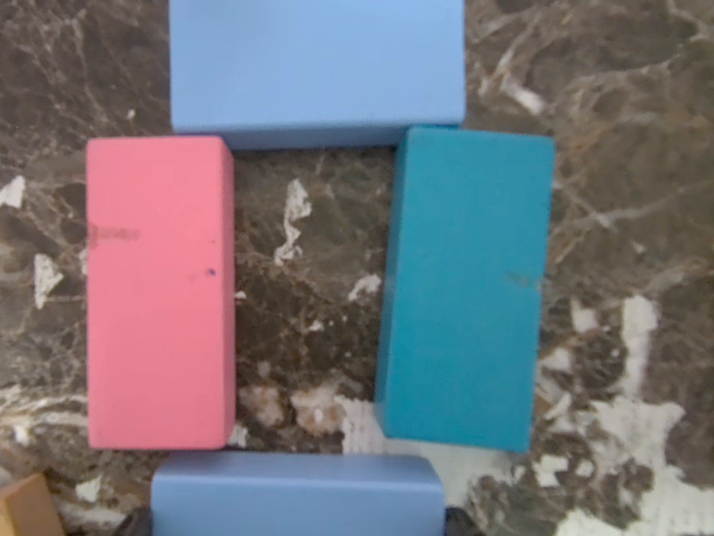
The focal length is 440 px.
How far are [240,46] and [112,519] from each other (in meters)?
0.105

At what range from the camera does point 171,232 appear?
8.6cm

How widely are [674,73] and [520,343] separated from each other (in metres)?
0.072

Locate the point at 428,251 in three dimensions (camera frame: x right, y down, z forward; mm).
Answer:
(14, -3, 92)

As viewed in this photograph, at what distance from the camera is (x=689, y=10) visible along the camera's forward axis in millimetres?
116

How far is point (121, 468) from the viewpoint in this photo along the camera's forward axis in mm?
97

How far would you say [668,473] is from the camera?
0.367 feet

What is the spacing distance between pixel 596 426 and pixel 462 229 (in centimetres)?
5.7

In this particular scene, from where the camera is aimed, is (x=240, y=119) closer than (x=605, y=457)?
Yes

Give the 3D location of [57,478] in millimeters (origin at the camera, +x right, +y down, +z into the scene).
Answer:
(-73, 48, 95)

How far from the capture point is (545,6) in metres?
0.112

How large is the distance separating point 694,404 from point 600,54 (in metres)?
0.079

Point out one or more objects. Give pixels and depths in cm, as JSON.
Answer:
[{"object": "pink matte brick", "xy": [158, 293], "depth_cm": 8.5}, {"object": "teal matte brick", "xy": [464, 290], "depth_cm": 9.3}]

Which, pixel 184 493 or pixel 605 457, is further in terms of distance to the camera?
pixel 605 457

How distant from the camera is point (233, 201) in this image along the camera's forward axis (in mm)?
99

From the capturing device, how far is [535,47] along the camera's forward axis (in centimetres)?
11.2

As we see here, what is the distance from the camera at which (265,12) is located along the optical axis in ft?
0.294
